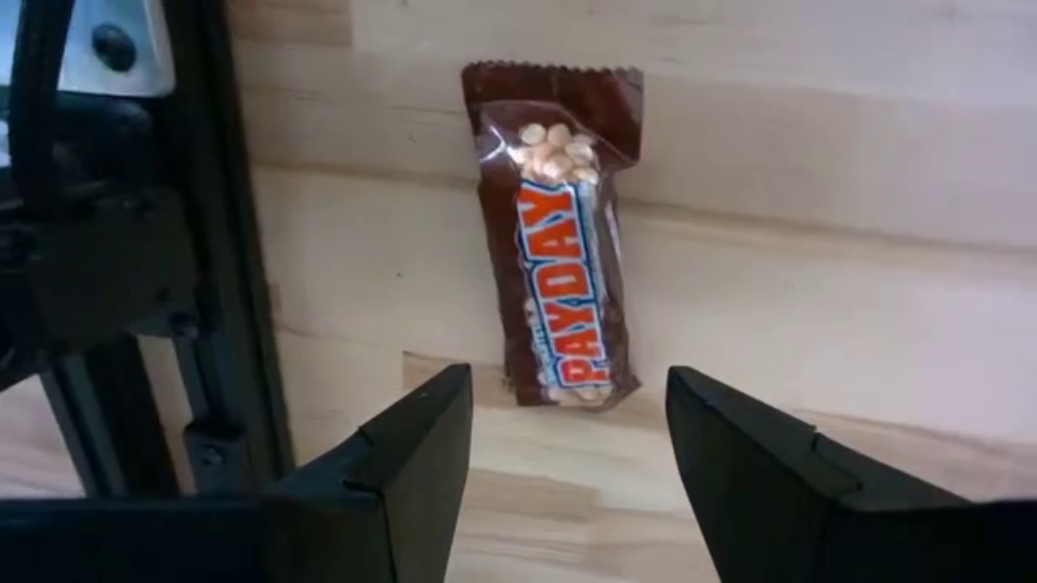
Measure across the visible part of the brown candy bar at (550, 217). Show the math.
True span ~ 8.8 cm
Edges: (548, 403), (552, 66)
Span in the image = sqrt((552 - 548)**2 + (403 - 66)**2) = 337 px
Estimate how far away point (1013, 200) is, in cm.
12.6
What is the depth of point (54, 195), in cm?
10.5
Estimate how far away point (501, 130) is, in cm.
11.9
